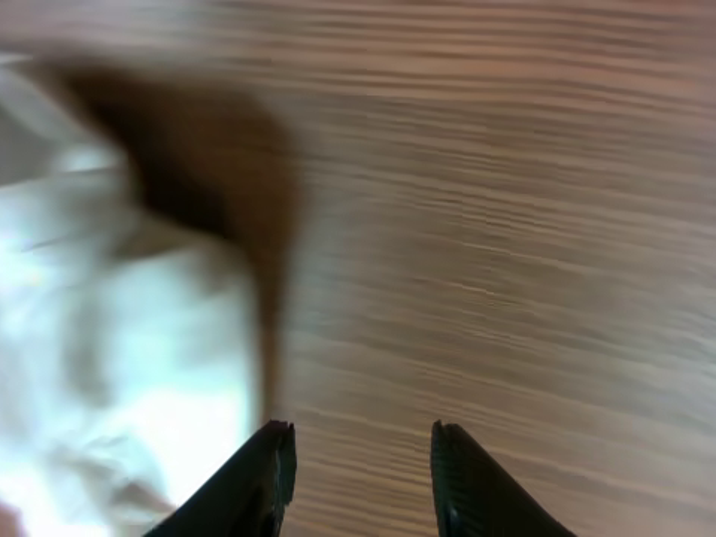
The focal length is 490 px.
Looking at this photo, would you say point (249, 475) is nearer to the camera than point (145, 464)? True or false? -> True.
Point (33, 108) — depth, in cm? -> Approximately 14.5 centimeters.
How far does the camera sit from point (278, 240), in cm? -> Approximately 15.8 centimeters.
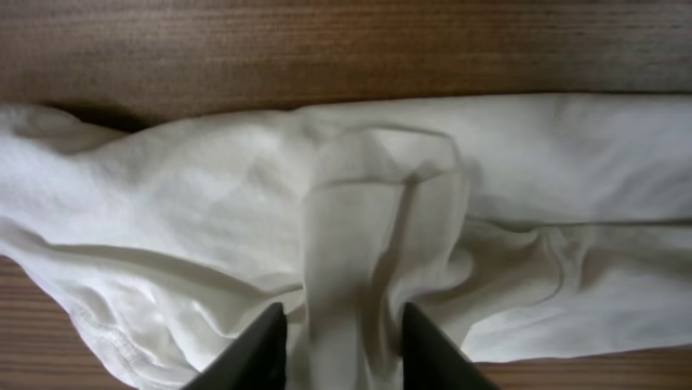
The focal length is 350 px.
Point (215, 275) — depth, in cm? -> Approximately 14.7 centimeters.
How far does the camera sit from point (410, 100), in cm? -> Approximately 13.6 centimeters.
